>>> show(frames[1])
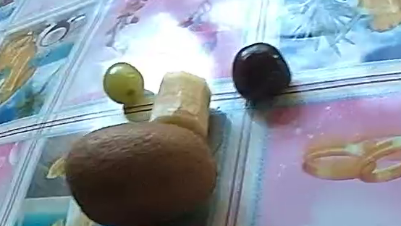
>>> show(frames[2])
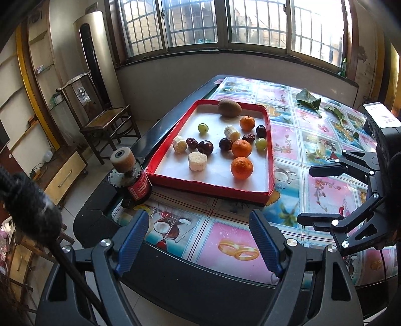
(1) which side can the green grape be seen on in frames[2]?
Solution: Right.
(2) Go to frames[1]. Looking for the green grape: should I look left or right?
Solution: Left.
